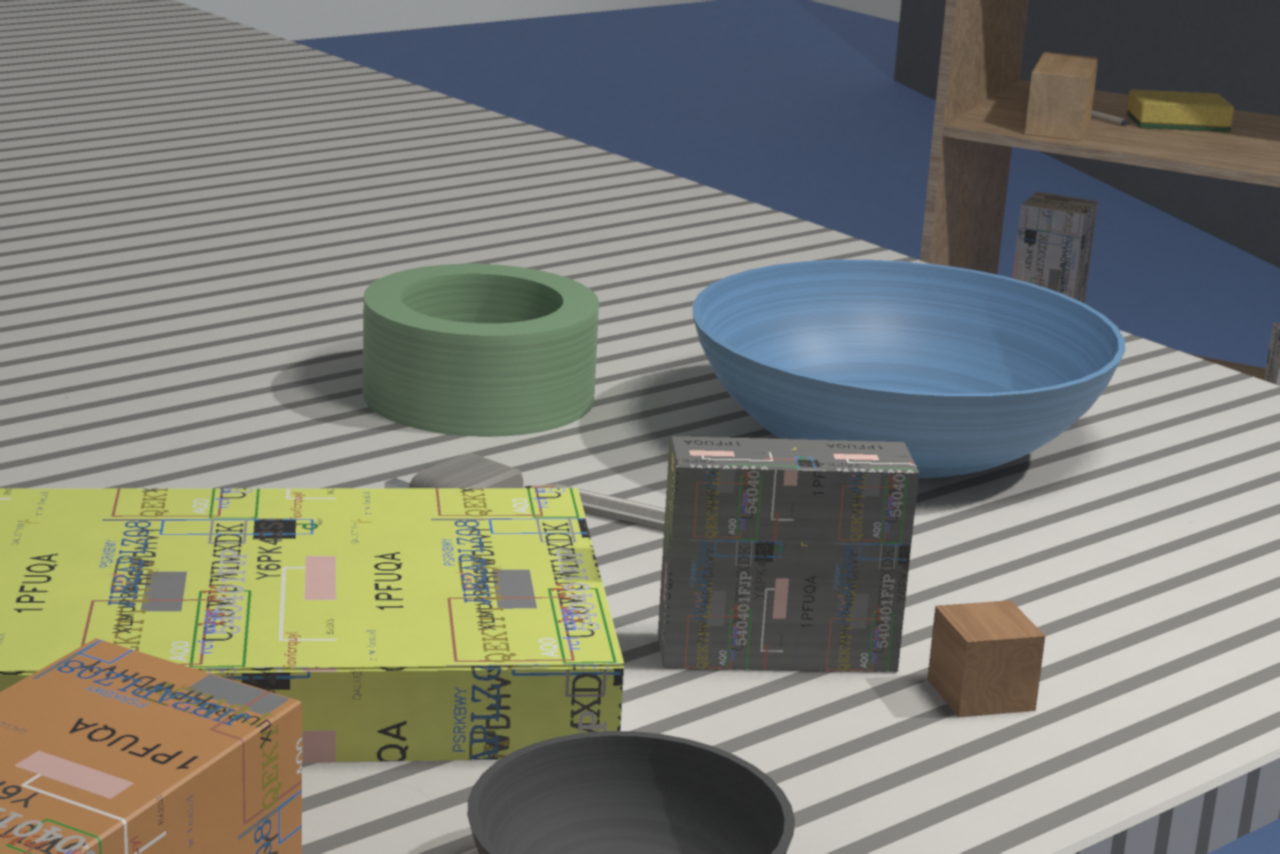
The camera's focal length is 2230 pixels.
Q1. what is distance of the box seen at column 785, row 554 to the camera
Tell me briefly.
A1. Somewhere near 78.1 centimeters.

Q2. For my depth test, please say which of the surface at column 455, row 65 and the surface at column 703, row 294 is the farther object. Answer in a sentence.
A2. The surface at column 455, row 65, it's more distant.

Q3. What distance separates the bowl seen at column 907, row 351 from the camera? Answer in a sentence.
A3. I'd say 107.8 centimeters.

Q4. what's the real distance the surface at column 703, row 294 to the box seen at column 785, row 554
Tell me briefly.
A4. roughly 26.2 centimeters

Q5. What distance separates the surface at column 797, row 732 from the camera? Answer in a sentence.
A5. Its depth is about 75.6 centimeters.

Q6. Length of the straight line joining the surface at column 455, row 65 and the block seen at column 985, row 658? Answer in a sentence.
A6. It comes to 508.5 centimeters.

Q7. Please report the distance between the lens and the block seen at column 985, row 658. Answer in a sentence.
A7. The block seen at column 985, row 658 sits about 76.6 centimeters away.

